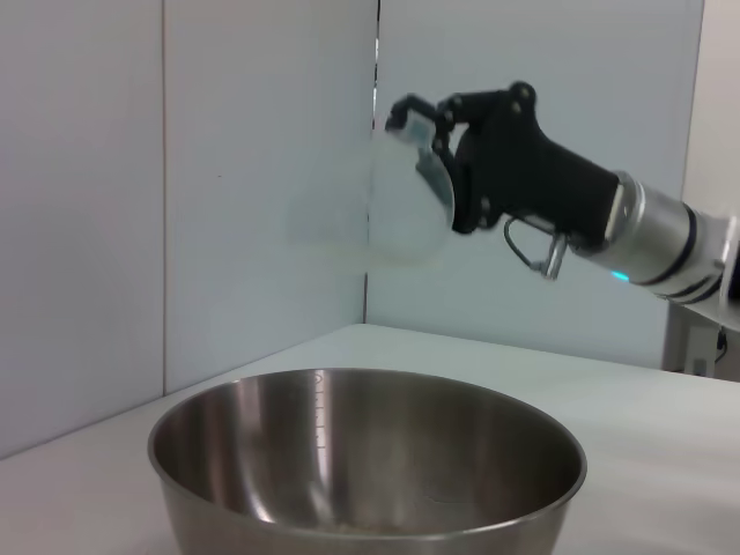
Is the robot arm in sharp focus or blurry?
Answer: The robot arm looks blurry, especially around its gripper.
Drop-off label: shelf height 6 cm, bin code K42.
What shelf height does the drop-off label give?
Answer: The label gives a shelf height of 6 cm.
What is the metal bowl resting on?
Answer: a white tabletop
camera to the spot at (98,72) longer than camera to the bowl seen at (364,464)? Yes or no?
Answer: yes
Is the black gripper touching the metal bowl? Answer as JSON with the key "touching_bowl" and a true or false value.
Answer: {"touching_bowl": false}
